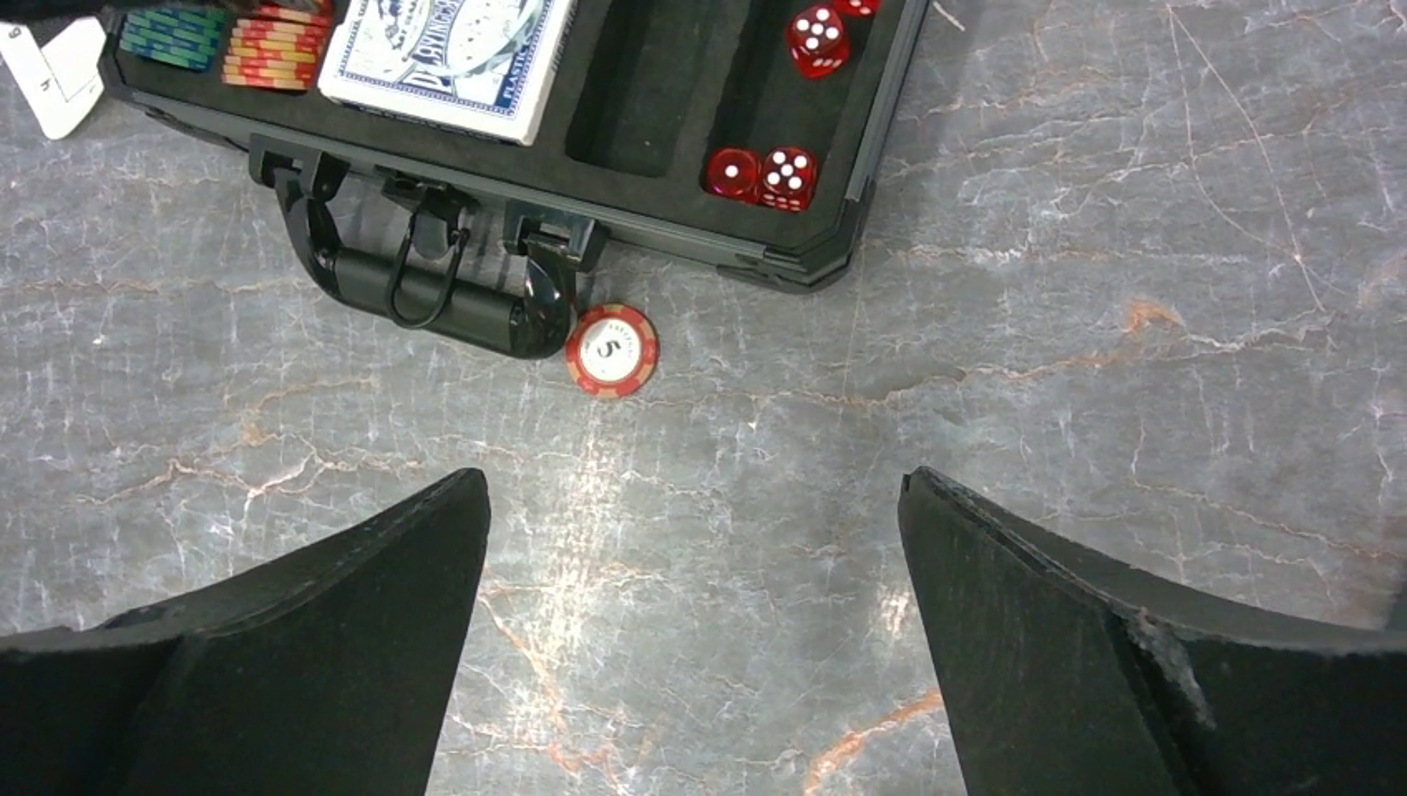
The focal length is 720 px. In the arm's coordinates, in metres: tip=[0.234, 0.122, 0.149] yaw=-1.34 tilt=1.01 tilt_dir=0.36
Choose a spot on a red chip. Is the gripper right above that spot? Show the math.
Red chip: pixel (613, 344)
Spot straight below the gripper: (767, 480)
Error right in the image ≈ -0.064 m
Error up in the image ≈ 0.057 m
Image right, in the arm's axes = (cos(yaw), sin(yaw)) = (cos(-1.34), sin(-1.34)) = (0.229, -0.973)
Image up, in the arm's axes = (-sin(yaw), cos(yaw)) = (0.973, 0.229)
Move = error right · image right + error up · image up = -0.064 · (0.229, -0.973) + 0.057 · (0.973, 0.229) = (0.041, 0.075) m
Target = tip + move = (0.234, 0.122) + (0.041, 0.075) = (0.275, 0.197) m
Length of the move = √(0.041² + 0.075²) = 0.085 m
Lined up (within 0.02 m)? 0.085 ≥ 0.02, so no
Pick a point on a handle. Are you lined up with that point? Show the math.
Handle: pixel (481, 315)
Spot straight below the gripper: (767, 480)
Error right in the image ≈ -0.114 m
Error up in the image ≈ 0.067 m
Image right, in the arm's axes = (cos(yaw), sin(yaw)) = (cos(-1.34), sin(-1.34)) = (0.229, -0.973)
Image up, in the arm's axes = (-sin(yaw), cos(yaw)) = (0.973, 0.229)
Move = error right · image right + error up · image up = -0.114 · (0.229, -0.973) + 0.067 · (0.973, 0.229) = (0.039, 0.126) m
Target = tip + move = (0.234, 0.122) + (0.039, 0.126) = (0.273, 0.248) m
Length of the move = √(0.039² + 0.126²) = 0.132 m
Lined up (within 0.02 m)? 0.132 ≥ 0.02, so no
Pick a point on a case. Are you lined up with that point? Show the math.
Case: pixel (681, 83)
Spot straight below the gripper: (767, 480)
Error right in the image ≈ -0.026 m
Error up in the image ≈ 0.150 m
Image right, in the arm's axes = (cos(yaw), sin(yaw)) = (cos(-1.34), sin(-1.34)) = (0.229, -0.973)
Image up, in the arm's axes = (-sin(yaw), cos(yaw)) = (0.973, 0.229)
Move = error right · image right + error up · image up = -0.026 · (0.229, -0.973) + 0.150 · (0.973, 0.229) = (0.140, 0.060) m
Target = tip + move = (0.234, 0.122) + (0.140, 0.060) = (0.374, 0.182) m
Length of the move = √(0.140² + 0.060²) = 0.152 m
Lined up (within 0.02 m)? 0.152 ≥ 0.02, so no
